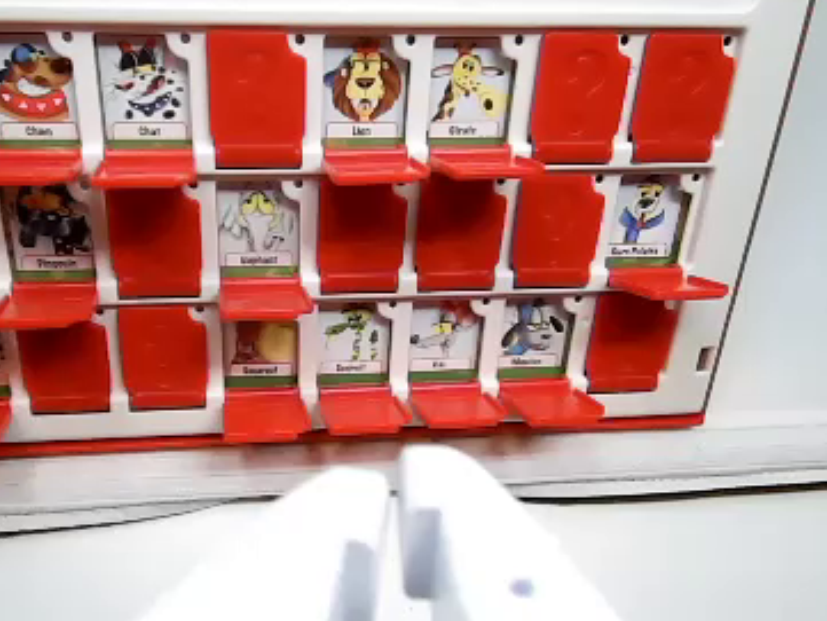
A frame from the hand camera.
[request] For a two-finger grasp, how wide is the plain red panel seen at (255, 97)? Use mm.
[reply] 28 millimetres.
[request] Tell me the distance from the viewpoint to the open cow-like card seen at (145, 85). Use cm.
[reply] 22.9 centimetres.
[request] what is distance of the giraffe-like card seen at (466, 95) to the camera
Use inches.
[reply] 9.4 inches.
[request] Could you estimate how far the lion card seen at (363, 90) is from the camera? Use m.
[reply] 0.235 metres.
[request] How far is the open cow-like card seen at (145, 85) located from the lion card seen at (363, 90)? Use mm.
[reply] 63 millimetres.
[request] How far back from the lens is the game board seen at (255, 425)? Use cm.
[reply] 25.8 centimetres.
